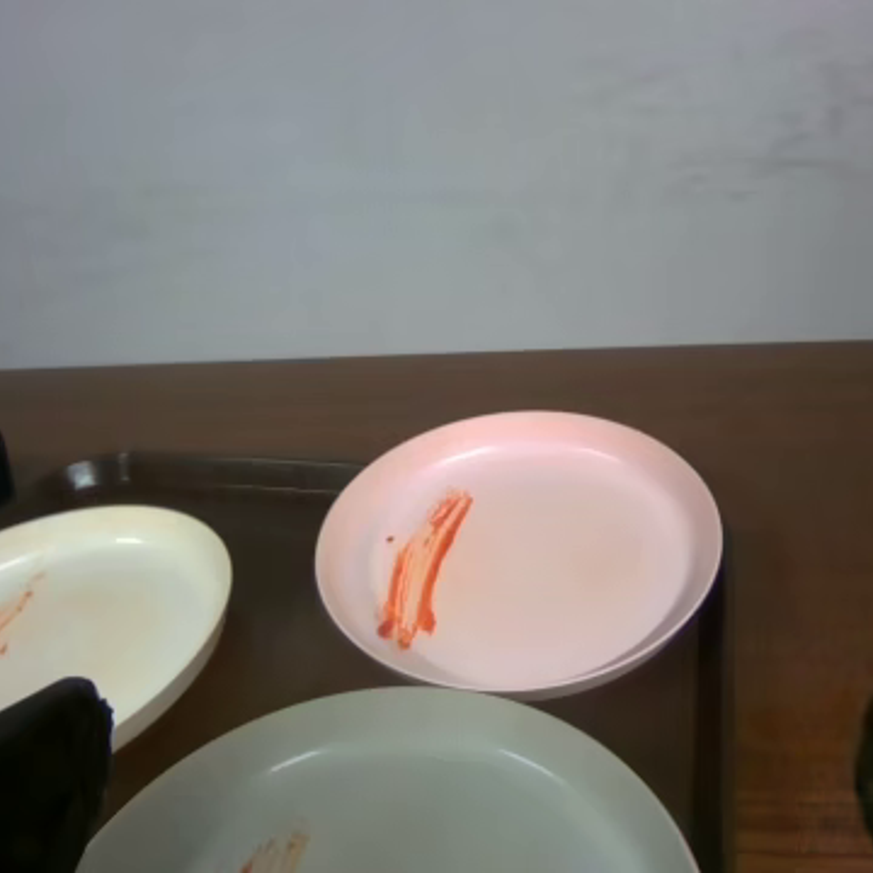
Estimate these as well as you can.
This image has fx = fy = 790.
In this wrist-cam shot, is the cream plate at pixel (83, 595) on the left or the right side of the fingers?
Left.
How far in front of the tool tip does the cream plate at pixel (83, 595) sit along the tool axis, ignoring sideways offset?
~25.9 centimetres.
